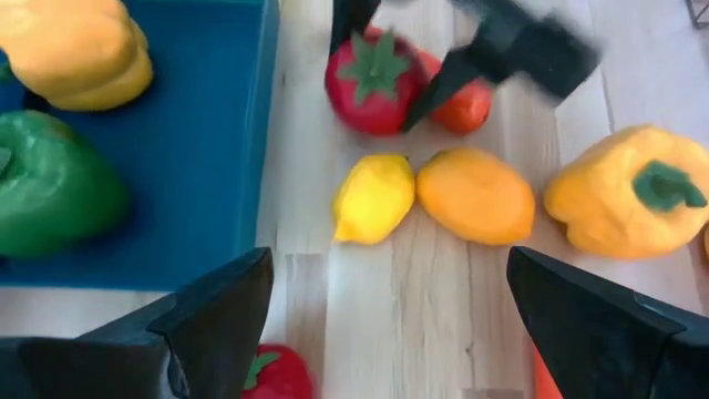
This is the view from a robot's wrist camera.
Question: How wide is the red fruit at (x=374, y=72) from the gripper's point of view?
Answer: Around 5.7 cm.

Question: open gripper how much for the lemon at (x=372, y=203)?
Answer: Around 5.1 cm.

Question: Who's closer to the camera, the green pepper at (x=64, y=201) or the carrot at (x=461, y=114)?
Answer: The green pepper.

Question: What's the spatial distance between the red fruit at (x=374, y=72) and the lemon at (x=372, y=203)?
Answer: Around 7.7 cm.

Question: Please tell me the depth of the red fruit at (x=374, y=72) as seen from the camera.
Answer: Around 20.9 cm.

